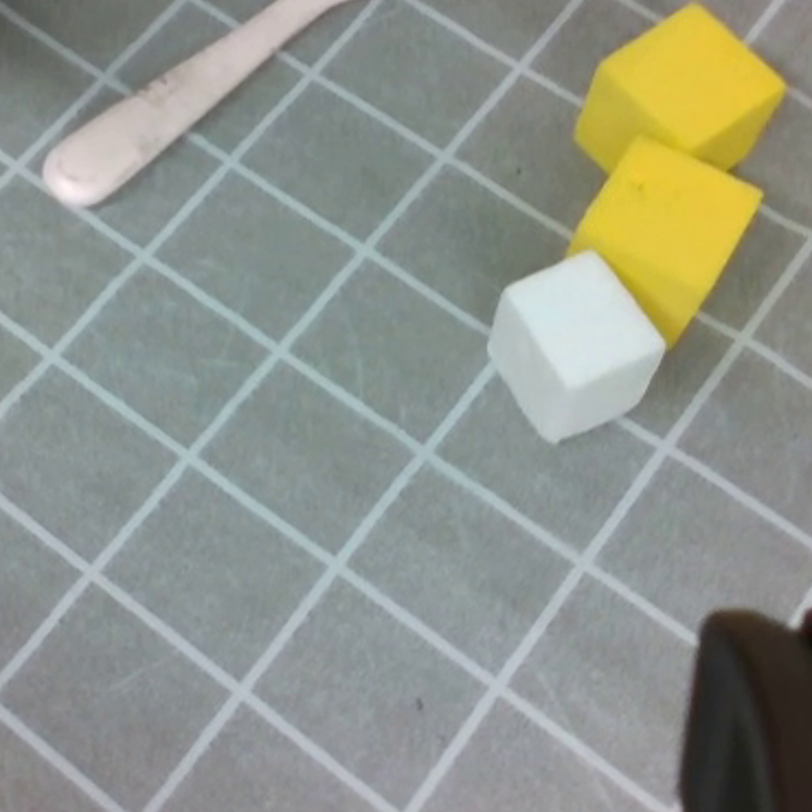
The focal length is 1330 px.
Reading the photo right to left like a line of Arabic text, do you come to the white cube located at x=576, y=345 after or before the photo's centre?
before

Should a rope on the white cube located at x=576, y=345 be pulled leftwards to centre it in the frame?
yes

